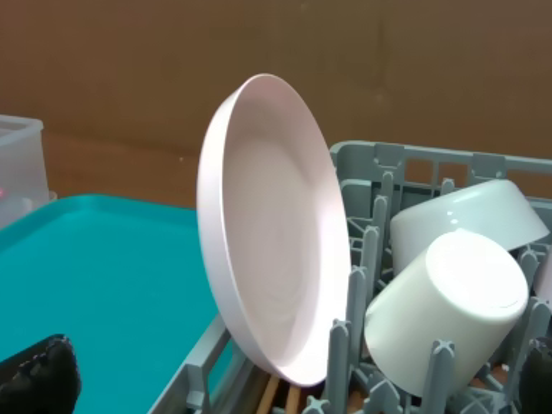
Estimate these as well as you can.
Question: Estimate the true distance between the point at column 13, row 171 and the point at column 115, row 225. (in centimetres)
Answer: 12.3

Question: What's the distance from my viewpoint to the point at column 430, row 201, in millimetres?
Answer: 321

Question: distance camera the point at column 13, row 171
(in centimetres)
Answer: 51.6

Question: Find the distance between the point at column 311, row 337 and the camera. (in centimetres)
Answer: 29.8

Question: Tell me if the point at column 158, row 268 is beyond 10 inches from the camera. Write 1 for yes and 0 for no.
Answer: 1

